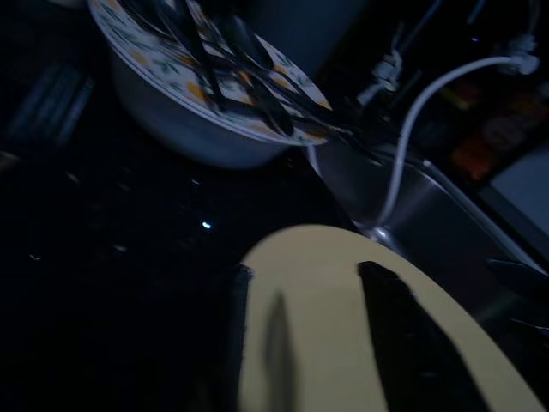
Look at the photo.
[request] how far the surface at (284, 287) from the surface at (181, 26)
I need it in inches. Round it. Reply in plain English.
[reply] The estimated distance from the surface at (181, 26) to the surface at (284, 287) is 7in.
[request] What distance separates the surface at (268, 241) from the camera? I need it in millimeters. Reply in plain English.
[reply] The estimated depth of the surface at (268, 241) from the camera is 173mm.
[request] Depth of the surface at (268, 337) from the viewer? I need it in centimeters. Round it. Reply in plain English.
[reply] The distance from the camera to the surface at (268, 337) is 14cm.
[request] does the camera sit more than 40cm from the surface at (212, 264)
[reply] no
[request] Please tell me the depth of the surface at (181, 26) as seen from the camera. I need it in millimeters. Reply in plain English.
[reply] The surface at (181, 26) lies at roughly 224mm from the camera.
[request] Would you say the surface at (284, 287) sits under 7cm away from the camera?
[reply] no
